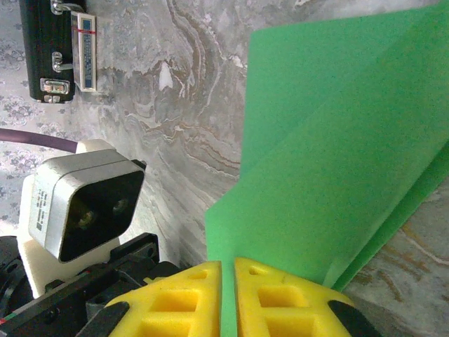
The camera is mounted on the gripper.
Q: How much farther forward along the tool axis is the black case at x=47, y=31 than the fingertips, in centimeters? Reply in plain English.
A: 34 cm.
Q: sideways + vertical offset from gripper axis to the black case
Give it in centimeters. Reply in plain English.
A: I'd say 24 cm left and 8 cm up.
Q: Should the jaws be shifted right to match up with the green sheet at x=345, y=151? Yes or no?
A: yes
